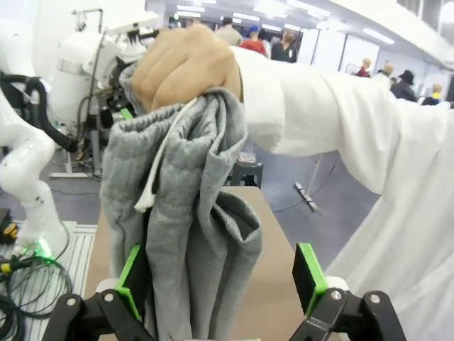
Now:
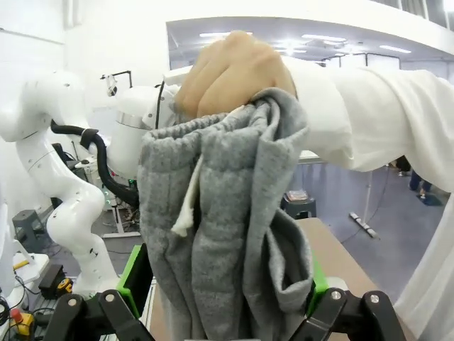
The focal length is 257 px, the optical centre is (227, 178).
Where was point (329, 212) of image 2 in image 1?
[275, 177]
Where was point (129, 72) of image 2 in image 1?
[101, 11]
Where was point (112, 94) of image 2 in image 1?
[79, 30]
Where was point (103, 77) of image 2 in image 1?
[74, 13]
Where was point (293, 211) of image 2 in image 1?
[240, 172]
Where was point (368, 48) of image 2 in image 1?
[351, 28]
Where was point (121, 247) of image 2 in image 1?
[67, 188]
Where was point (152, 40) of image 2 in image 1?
out of view
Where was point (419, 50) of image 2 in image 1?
[402, 43]
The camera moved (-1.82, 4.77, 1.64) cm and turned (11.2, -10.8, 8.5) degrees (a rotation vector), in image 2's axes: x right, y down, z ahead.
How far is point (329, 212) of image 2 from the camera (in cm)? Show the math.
Match in image 1: (275, 177)
Lens distortion: too large to triangulate
Estimated depth ≈ 269.5 cm
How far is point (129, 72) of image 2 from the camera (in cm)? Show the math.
Match in image 1: (101, 11)
Lens distortion: too large to triangulate
Estimated depth ≈ 226.7 cm
